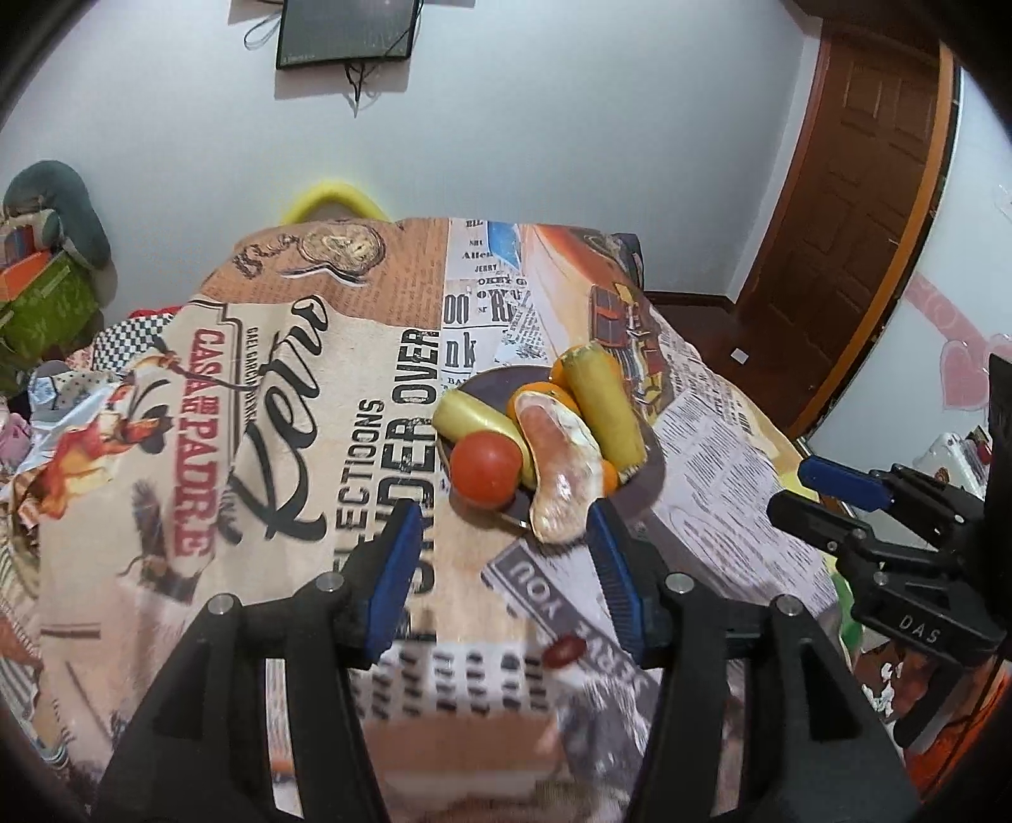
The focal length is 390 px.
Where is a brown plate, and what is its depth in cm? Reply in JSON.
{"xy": [493, 387], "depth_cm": 36.2}
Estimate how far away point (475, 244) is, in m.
0.560
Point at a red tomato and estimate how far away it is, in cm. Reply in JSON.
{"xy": [486, 461], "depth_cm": 23.6}
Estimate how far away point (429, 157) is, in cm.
106.7
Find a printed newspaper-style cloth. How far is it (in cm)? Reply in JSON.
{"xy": [261, 441], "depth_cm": 26.2}
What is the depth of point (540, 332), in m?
0.457
